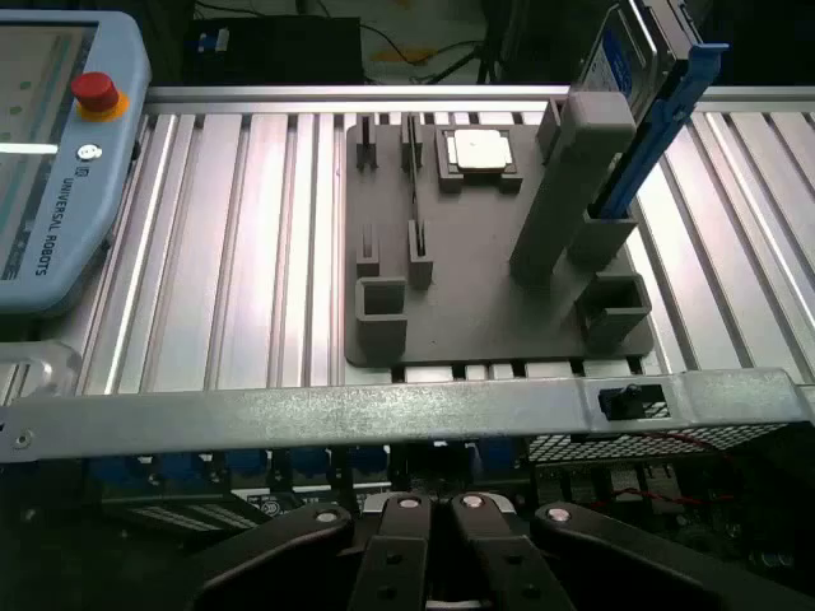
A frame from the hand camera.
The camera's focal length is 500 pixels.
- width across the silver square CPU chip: 49 millimetres
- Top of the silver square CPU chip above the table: 23 millimetres
